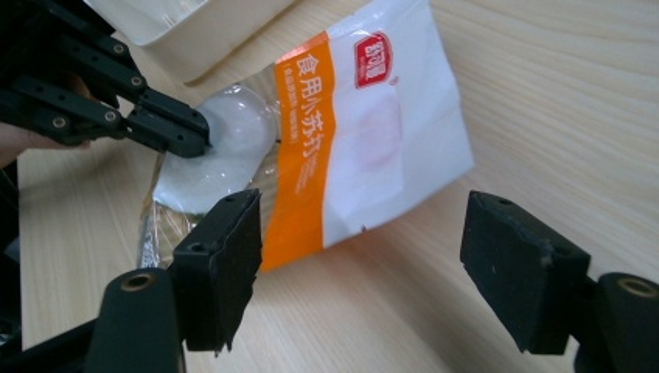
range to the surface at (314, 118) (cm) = 18
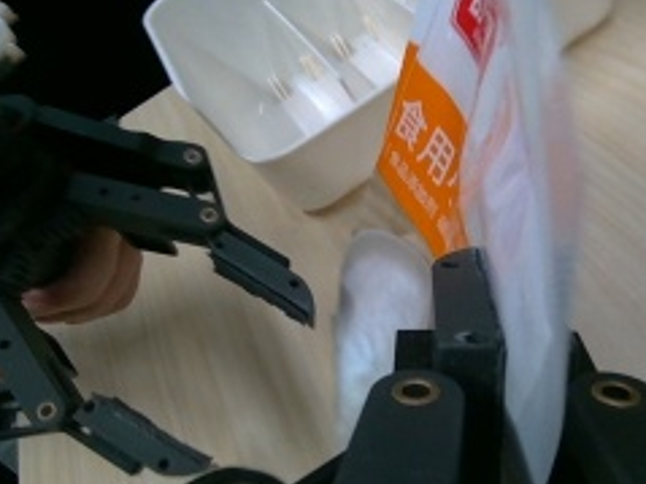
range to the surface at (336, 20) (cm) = 39
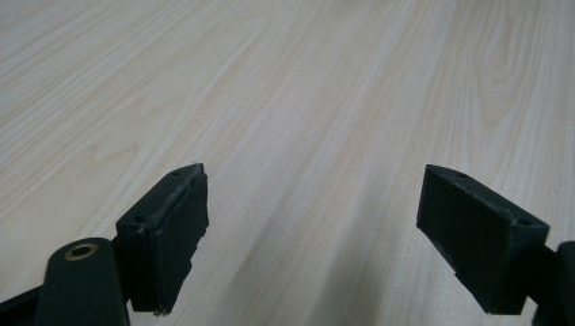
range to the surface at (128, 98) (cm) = 18
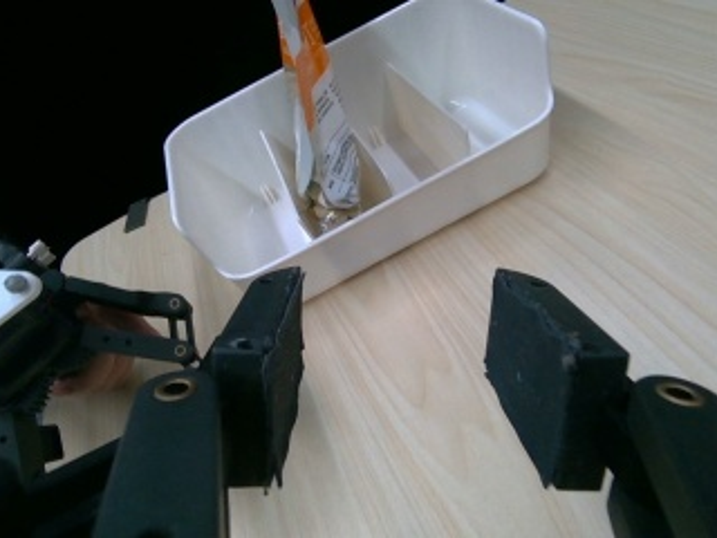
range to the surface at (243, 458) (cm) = 7
